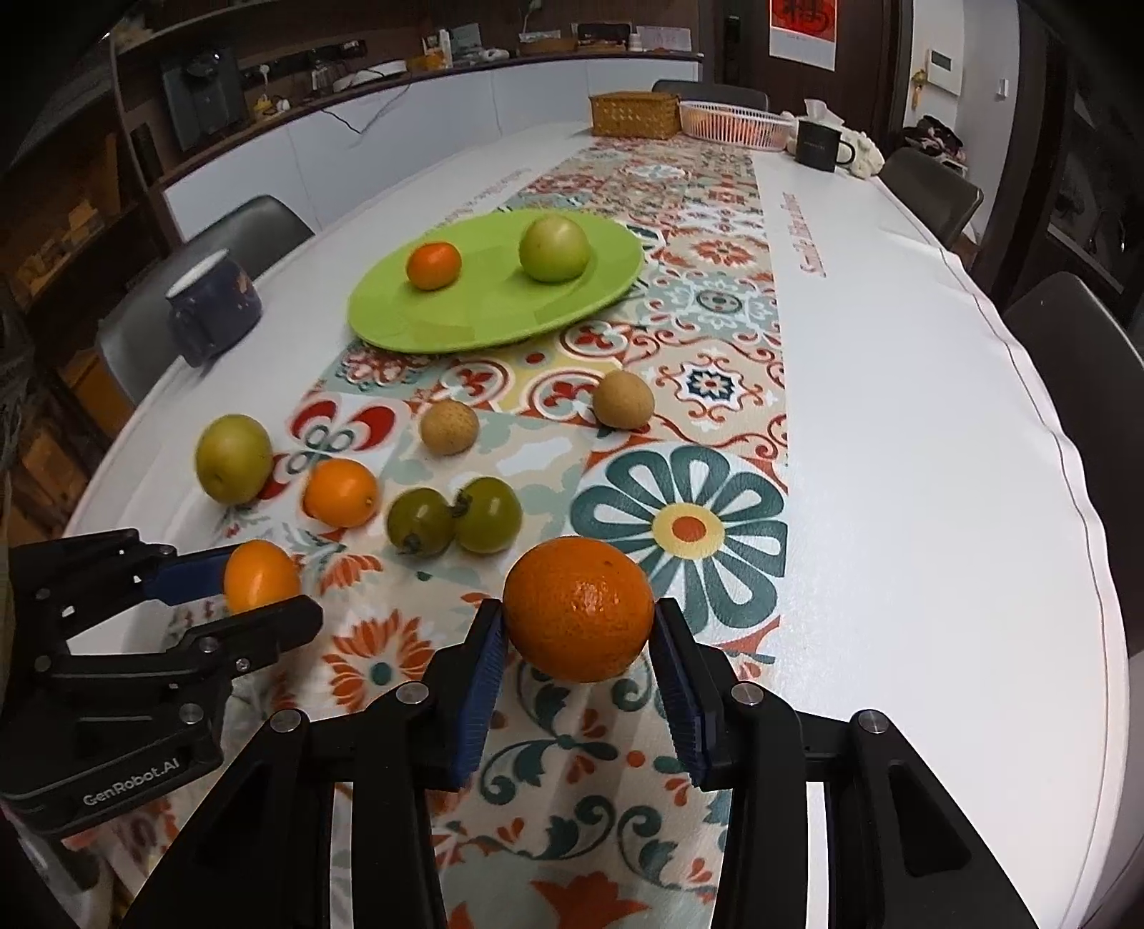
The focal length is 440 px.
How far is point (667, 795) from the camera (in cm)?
12.0
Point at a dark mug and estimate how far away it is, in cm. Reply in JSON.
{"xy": [228, 314], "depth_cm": 28.9}
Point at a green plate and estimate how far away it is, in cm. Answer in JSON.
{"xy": [494, 304], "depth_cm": 27.5}
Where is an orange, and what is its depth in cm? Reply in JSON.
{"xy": [578, 601], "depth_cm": 10.0}
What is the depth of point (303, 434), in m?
0.229
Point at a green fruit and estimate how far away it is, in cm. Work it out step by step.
Location: (486, 511)
Endpoints: (482, 478), (493, 553)
Size in pixels = √((493 − 482)² + (553 − 478)²) = 76 px
Actual size ≈ 2.9 cm
Distance = focal length × actual size / size in pixels = 440 × 2.9 / 76 = 16.8 cm
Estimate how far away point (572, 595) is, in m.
0.101
